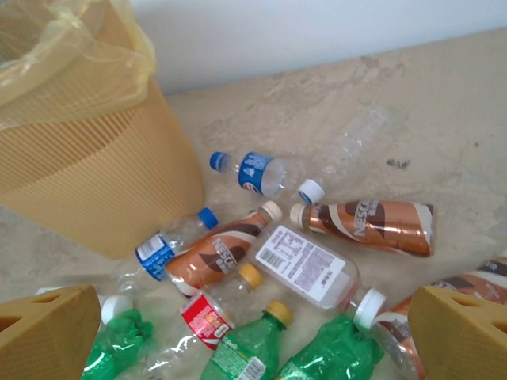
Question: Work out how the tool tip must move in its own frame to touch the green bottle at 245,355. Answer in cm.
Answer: The hand-frame displacement from the fingertips to the green bottle at 245,355 is 0.8 cm to the left, 20.9 cm down and 12.7 cm forward.

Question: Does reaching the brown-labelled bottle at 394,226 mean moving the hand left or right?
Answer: Right, that's it.

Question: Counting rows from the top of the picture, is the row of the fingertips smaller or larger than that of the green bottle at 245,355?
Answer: The row number is smaller for the fingertips.

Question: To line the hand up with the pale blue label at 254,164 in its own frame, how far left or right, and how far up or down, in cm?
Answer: It's 0.1 cm to the left and 9.3 cm down.

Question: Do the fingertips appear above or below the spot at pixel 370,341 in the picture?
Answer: The fingertips appear above the spot at pixel 370,341 in the picture.

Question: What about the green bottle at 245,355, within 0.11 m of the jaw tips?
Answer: No.

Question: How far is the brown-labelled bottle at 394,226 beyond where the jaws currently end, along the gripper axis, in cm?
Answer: It's 20.3 cm.

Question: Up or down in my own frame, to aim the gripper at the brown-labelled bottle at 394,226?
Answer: Shift down.

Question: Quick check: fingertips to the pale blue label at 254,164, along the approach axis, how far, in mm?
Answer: 334 mm along the approach axis.

